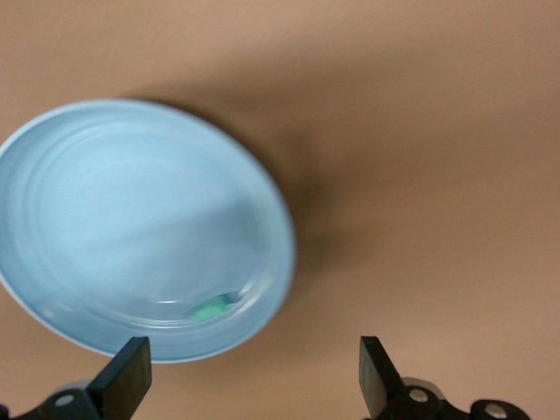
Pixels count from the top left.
The photo places the surface at (364, 110) at a depth of 21.7 centimeters.
From the viewpoint of this photo, the surface at (545, 78) is 21.1 centimeters away.
Out of the surface at (398, 44) and the surface at (188, 356), closest to the camera is the surface at (398, 44).
In camera coordinates, the surface at (258, 224) has a depth of 23.8 centimeters.
Measured in 3D, the distance from the surface at (421, 168) to the surface at (545, 78) is 8.7 centimeters.
